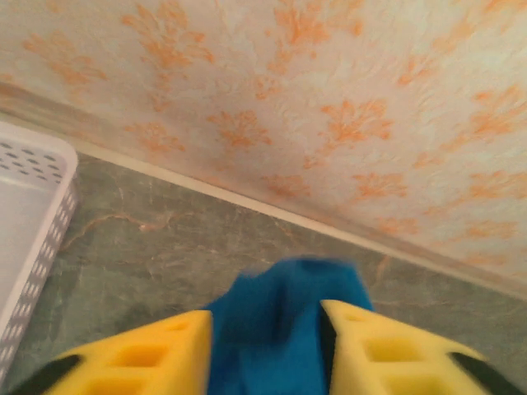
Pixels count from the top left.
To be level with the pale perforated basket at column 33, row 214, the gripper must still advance 6.9 inches.
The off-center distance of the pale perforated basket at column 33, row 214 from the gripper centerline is 8.0 inches to the left.
